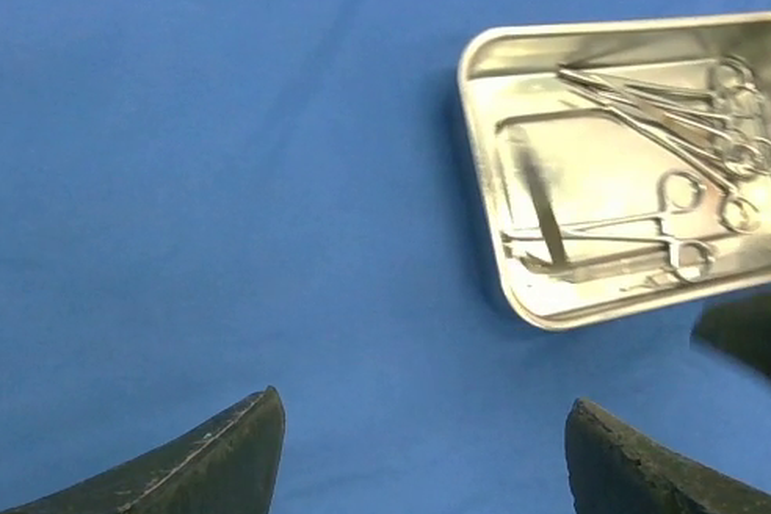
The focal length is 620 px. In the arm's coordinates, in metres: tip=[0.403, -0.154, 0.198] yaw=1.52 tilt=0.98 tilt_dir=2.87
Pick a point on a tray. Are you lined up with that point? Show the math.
Tray: pixel (600, 170)
Where the gripper would land if lowered straight down: (319, 392)
Gap right in the picture ≈ 0.168 m
Gap up in the picture ≈ 0.136 m
Picture right, in the arm's axes = (cos(yaw), sin(yaw)) = (cos(1.52), sin(1.52)) = (0.051, 0.999)
Picture up, in the arm's axes = (-sin(yaw), cos(yaw)) = (-0.999, 0.051)
Move = gap right * picture right + gap up * picture up = 0.168 * (0.051, 0.999) + 0.136 * (-0.999, 0.051) = (-0.127, 0.175) m
Target = tip + move = (0.403, -0.154) + (-0.127, 0.175) = (0.276, 0.021) m
Length of the move = sqrt((-0.127)^2 + 0.175^2) = 0.216 m
Lined up (within 0.02 m)? 0.216 >= 0.02, so no
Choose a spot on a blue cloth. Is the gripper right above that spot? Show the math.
Blue cloth: pixel (207, 198)
Where the gripper would land if lowered straight down: (319, 392)
Gap right in the picture ≈ -0.058 m
Gap up in the picture ≈ 0.098 m
Picture right, in the arm's axes = (cos(yaw), sin(yaw)) = (cos(1.52), sin(1.52)) = (0.051, 0.999)
Picture up, in the arm's axes = (-sin(yaw), cos(yaw)) = (-0.999, 0.051)
Move = gap right * picture right + gap up * picture up = -0.058 * (0.051, 0.999) + 0.098 * (-0.999, 0.051) = (-0.101, -0.053) m
Target = tip + move = (0.403, -0.154) + (-0.101, -0.053) = (0.302, -0.207) m
Length of the move = sqrt((-0.101)^2 + (-0.053)^2) = 0.114 m
Lined up (within 0.02 m)? 0.114 >= 0.02, so no
